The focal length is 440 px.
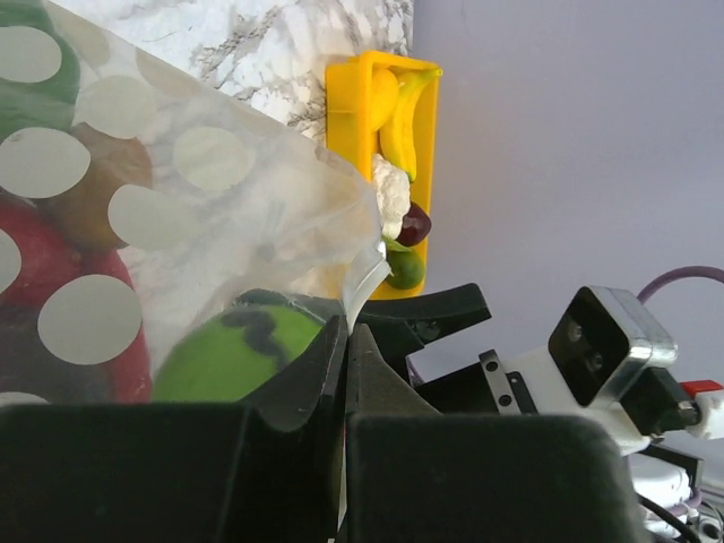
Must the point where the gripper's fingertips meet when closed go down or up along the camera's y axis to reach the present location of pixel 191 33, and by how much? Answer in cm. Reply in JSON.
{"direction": "up", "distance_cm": 20.6}

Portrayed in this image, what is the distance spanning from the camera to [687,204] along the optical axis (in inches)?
25.93

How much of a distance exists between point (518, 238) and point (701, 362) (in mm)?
360

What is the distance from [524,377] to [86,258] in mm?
213

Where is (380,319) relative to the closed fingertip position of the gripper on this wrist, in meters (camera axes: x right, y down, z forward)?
(0.014, 0.002, 0.066)

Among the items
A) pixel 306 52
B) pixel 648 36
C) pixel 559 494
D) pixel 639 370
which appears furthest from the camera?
pixel 648 36

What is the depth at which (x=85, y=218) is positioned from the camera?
0.205 metres

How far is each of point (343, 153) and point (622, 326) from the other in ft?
1.342

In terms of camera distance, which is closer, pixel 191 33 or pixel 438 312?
pixel 438 312

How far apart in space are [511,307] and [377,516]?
0.864 meters

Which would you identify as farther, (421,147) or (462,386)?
(421,147)

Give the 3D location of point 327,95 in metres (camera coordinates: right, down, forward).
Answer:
(-0.044, -0.211, 0.515)

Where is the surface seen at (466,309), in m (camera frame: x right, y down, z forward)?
(0.050, 0.016, 0.220)

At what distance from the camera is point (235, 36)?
0.377m

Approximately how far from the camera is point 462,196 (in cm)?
80.5

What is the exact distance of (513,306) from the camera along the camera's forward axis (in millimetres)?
844

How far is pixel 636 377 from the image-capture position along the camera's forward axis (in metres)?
0.180

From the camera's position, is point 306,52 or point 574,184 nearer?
point 306,52

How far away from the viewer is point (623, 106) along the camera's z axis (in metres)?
0.654

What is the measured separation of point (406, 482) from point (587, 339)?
19.2 cm

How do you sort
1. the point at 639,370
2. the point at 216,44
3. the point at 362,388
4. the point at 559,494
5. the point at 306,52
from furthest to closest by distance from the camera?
the point at 306,52 > the point at 216,44 > the point at 639,370 > the point at 362,388 > the point at 559,494

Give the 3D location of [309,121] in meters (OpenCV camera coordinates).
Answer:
(-0.063, -0.175, 0.497)

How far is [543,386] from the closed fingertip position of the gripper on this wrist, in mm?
114

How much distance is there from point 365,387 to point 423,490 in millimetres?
58

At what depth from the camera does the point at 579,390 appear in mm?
197

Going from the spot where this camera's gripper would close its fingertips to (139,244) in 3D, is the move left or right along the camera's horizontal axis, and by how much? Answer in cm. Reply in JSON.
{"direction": "left", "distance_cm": 9.7}

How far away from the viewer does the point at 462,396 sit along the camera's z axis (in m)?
0.221
